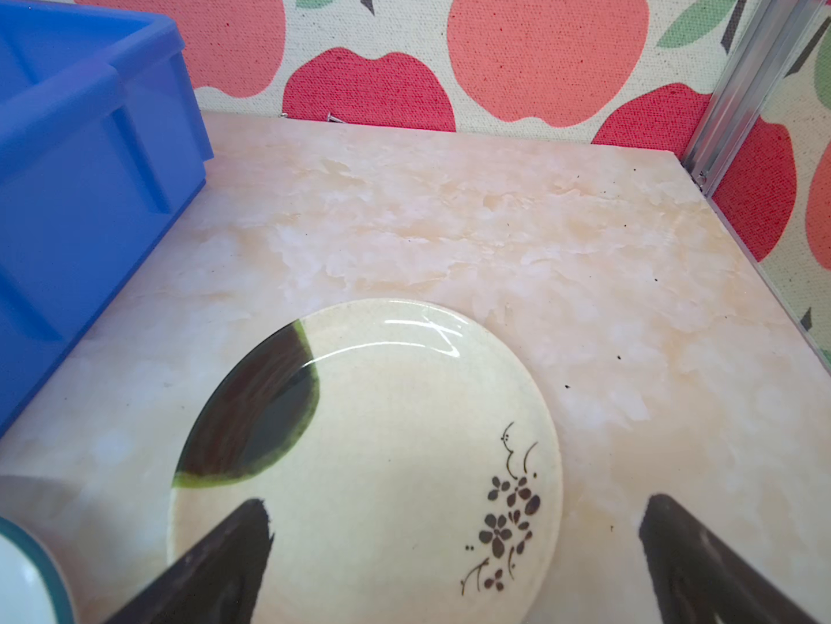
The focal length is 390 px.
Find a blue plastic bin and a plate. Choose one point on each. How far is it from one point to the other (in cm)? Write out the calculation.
Blue plastic bin: pixel (55, 147), depth ≈ 15.5 cm
Plate: pixel (378, 421), depth ≈ 18.1 cm
Gap across the image ≈ 16.7 cm
Depth gap = 18.1 - 15.5 = 2.6 cm
Total distance = sqrt(gap across the image^2 + depth gap^2) = sqrt(16.7^2 + 2.6^2) = 16.9 cm
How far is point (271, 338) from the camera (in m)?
0.185
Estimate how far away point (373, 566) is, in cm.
14.6
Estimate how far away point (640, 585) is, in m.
0.150
